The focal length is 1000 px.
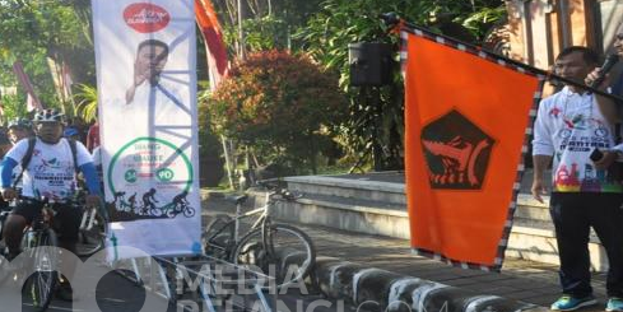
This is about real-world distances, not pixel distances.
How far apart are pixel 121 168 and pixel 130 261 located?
0.86 m

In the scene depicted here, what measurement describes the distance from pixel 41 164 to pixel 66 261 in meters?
0.85

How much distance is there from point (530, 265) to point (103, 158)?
383cm

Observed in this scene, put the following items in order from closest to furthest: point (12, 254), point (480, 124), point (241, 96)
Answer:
1. point (480, 124)
2. point (12, 254)
3. point (241, 96)

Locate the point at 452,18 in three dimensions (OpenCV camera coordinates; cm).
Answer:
(251, -247, 1832)

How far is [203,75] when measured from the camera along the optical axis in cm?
2549

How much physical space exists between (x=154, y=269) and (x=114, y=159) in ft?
3.34

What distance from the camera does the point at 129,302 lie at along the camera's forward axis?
26.4 ft

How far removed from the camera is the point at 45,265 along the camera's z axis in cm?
754

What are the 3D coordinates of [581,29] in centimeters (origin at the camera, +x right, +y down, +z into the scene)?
(331, -156, 1280)

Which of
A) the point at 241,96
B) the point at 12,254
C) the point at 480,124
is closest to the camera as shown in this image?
the point at 480,124

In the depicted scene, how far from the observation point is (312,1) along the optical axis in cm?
2440

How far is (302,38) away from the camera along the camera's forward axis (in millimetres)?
21032

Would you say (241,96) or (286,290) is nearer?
(286,290)

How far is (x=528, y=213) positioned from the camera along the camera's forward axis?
10237 mm

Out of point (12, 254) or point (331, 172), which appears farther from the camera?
point (331, 172)

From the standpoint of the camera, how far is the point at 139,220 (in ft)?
28.4

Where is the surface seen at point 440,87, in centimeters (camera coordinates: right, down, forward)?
(82, -44, 659)

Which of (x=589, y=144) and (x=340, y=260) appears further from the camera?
(x=340, y=260)

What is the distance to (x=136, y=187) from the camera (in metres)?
8.69

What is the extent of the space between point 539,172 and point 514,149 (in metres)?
0.49

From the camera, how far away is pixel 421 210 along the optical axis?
21.8ft

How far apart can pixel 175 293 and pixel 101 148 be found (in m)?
1.52
